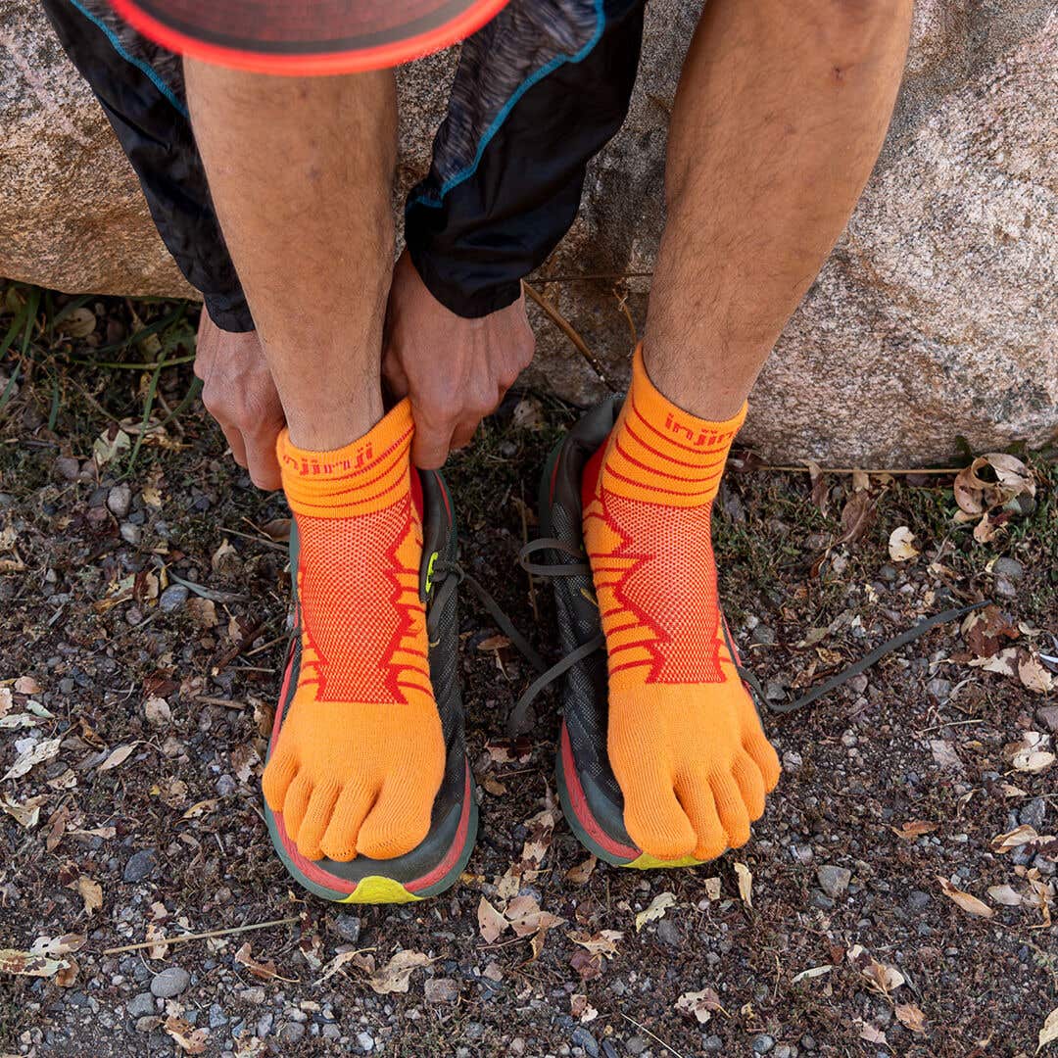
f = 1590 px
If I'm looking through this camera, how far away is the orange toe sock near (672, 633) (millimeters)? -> 882 mm
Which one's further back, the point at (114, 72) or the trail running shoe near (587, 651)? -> the trail running shoe near (587, 651)
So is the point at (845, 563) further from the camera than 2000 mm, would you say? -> no
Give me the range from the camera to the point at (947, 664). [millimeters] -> 983 mm
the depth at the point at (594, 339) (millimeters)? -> 1056 mm
